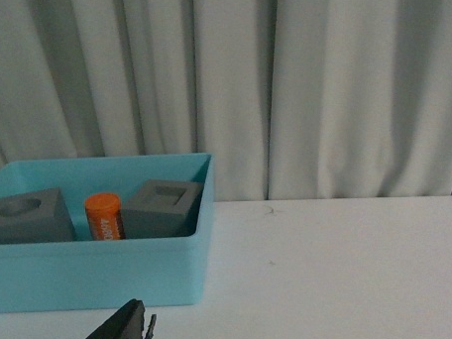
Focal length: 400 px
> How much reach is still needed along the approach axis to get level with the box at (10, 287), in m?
approximately 0.26 metres
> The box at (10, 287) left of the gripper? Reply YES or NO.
YES
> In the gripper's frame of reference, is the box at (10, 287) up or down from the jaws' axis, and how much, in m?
down by 0.22 metres
